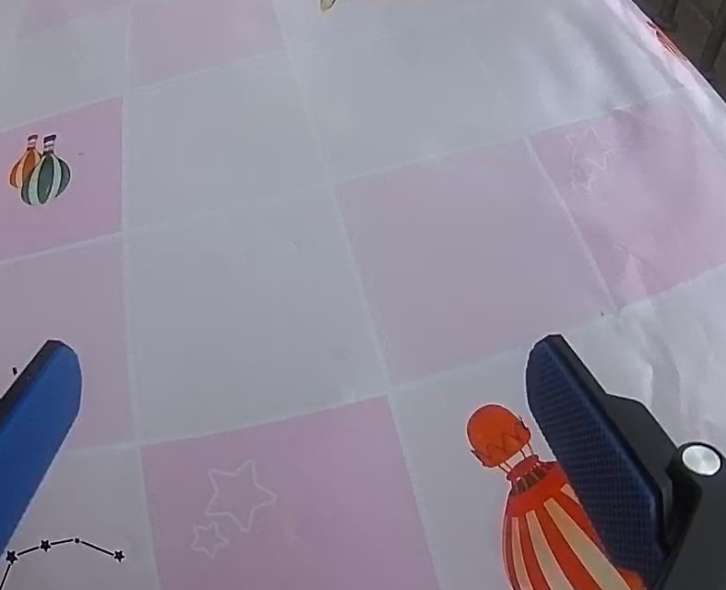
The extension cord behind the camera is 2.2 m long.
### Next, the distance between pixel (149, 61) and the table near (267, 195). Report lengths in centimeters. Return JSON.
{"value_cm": 13.3}

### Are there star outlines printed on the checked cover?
Yes, there are.

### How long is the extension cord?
The extension cord is 2.2 m long.

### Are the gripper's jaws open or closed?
The gripper's jaws are open.

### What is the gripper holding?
Nothing

